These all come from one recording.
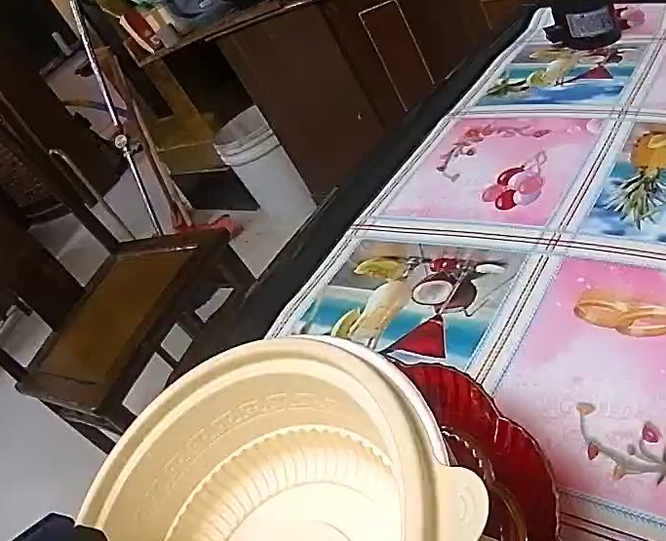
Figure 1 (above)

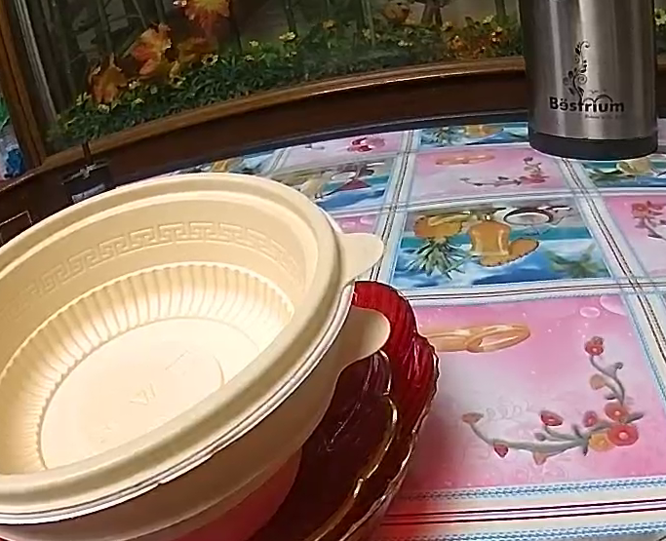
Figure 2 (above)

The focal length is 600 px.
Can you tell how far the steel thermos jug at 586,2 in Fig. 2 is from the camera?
44.4cm
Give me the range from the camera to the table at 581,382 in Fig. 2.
23.3cm
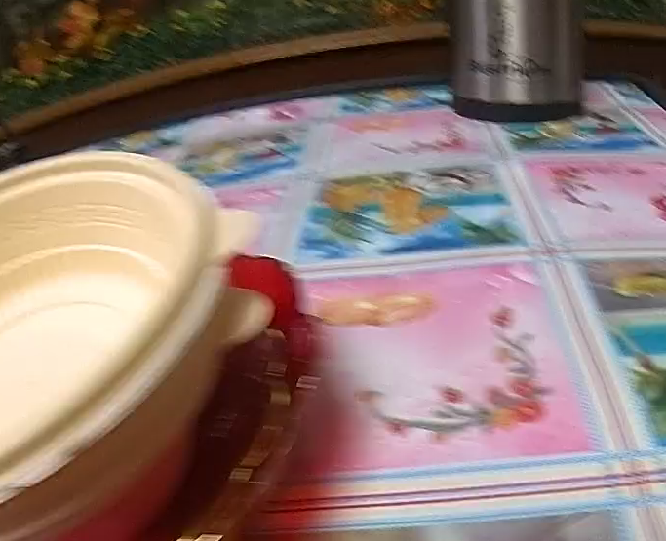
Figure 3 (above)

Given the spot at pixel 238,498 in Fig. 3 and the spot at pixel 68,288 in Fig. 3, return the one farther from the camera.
the spot at pixel 68,288 in Fig. 3
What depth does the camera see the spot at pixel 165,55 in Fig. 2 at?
137.6cm
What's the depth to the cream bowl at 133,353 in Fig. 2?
21.9cm
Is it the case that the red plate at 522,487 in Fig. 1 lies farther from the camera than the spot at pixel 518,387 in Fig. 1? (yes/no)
no
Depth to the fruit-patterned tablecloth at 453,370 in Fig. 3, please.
23.2cm
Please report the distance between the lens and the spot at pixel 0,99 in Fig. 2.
141.8cm
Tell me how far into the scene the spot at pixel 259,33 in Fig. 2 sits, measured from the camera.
138.0cm
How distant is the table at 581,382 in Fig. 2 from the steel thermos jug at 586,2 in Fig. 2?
36.8cm
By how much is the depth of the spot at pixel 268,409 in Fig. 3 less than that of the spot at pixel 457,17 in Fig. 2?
110.7cm
